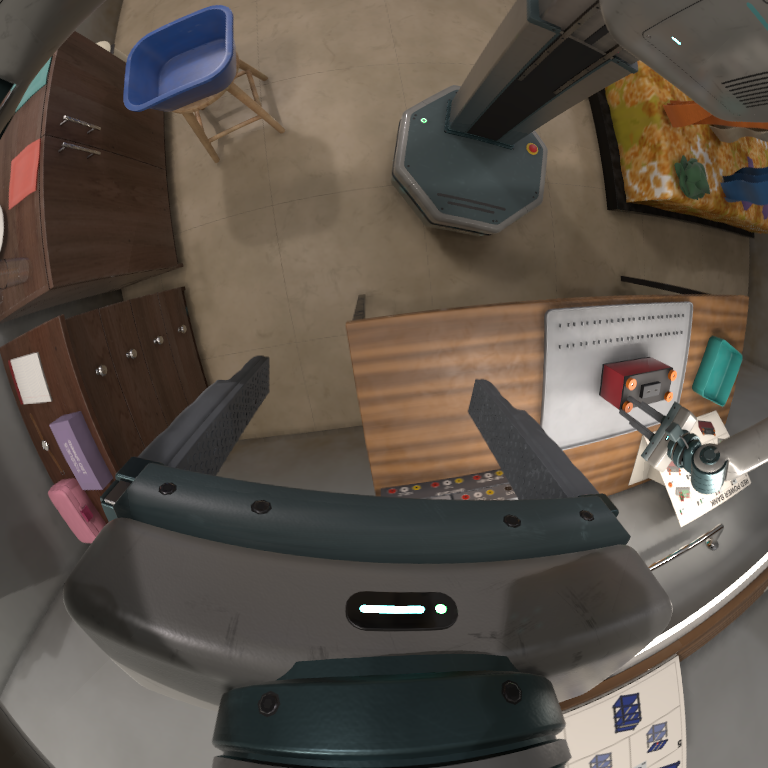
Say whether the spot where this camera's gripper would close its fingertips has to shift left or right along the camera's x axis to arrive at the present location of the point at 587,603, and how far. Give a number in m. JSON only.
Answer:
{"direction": "right", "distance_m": 0.047}

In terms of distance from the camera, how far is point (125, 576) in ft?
0.13

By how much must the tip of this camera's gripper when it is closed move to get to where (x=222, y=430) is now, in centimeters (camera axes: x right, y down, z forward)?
(-5.9, 1.8, -8.1)

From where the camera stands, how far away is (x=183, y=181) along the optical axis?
1.11 meters

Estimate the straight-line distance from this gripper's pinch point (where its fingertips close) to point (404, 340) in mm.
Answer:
462

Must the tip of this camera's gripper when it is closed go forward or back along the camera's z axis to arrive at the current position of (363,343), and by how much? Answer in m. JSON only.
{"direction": "forward", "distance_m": 0.450}

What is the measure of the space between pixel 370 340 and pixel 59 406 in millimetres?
918

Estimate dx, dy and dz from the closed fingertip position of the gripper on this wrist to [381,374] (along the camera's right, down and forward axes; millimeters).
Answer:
(2, -20, 475)

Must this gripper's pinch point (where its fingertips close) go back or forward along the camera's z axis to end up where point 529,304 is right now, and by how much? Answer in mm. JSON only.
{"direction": "forward", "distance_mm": 434}

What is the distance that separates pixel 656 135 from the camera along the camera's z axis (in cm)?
78.5

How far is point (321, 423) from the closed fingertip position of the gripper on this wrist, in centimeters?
139.9

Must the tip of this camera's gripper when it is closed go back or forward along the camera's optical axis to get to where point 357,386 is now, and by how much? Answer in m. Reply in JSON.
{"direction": "forward", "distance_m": 0.482}

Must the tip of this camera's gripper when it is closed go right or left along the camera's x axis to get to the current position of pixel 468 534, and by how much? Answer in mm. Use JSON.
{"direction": "right", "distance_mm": 26}

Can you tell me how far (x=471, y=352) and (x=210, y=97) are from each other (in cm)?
106.8

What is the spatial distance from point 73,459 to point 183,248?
100.1 cm

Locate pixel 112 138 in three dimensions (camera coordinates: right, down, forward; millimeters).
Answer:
(-918, -830, 652)

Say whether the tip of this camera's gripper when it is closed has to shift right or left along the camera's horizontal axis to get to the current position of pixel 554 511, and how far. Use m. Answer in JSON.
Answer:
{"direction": "right", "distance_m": 0.052}

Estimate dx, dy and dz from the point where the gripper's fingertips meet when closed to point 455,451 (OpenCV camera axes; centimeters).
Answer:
(17.3, 15.6, 55.2)

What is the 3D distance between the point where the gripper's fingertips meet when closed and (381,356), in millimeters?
465

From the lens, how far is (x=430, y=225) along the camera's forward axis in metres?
1.18
